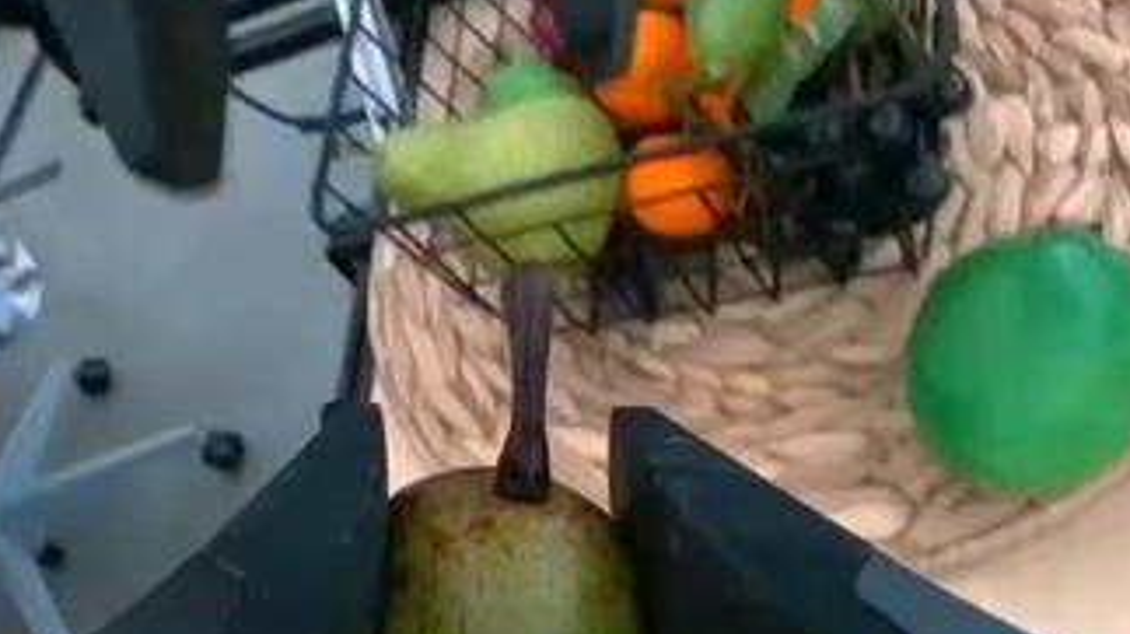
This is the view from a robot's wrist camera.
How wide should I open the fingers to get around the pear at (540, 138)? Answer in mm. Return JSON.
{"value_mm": 53}

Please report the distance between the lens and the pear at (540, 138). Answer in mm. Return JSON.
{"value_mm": 411}

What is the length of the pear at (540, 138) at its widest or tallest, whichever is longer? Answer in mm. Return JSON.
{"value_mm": 86}

